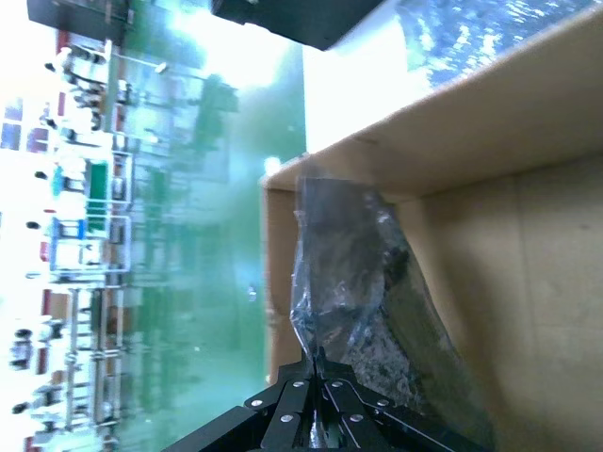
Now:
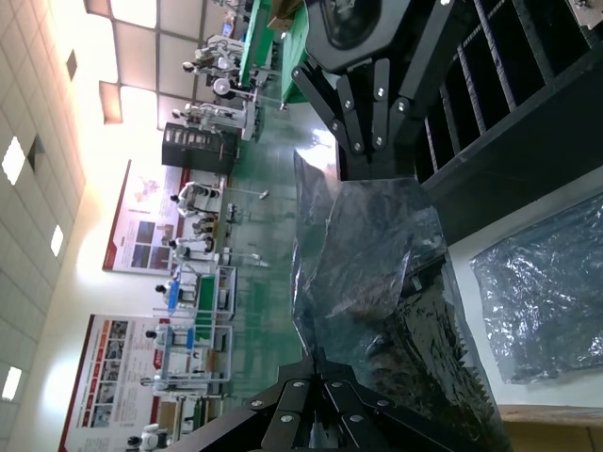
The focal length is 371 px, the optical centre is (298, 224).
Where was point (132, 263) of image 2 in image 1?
[2, 145]
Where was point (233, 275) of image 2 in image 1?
[129, 163]
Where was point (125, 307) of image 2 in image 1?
out of view
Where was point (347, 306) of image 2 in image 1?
moved
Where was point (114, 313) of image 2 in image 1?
out of view
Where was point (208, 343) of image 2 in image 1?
[103, 234]
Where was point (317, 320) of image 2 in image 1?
moved
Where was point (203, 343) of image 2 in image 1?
[97, 234]
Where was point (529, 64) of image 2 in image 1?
out of view
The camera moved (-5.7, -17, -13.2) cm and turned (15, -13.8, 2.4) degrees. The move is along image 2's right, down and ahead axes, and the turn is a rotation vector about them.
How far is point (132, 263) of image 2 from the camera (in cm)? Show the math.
Same point in image 1: (2, 145)
Lens distortion: small
Without the rotation = (2, 145) rotated by (-15, 13.8, -2.4) degrees = (129, 257)
Shift in y = 257 - 263 = -6 px, too small to triangulate
Depth by eye ≈ 692.9 cm
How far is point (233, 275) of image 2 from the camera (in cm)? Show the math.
Same point in image 1: (129, 163)
Lens distortion: small
Without the rotation = (129, 163) rotated by (-15, 13.8, -2.4) degrees = (229, 267)
Shift in y = 267 - 275 = -8 px, too small to triangulate
Depth by eye ≈ 612.0 cm
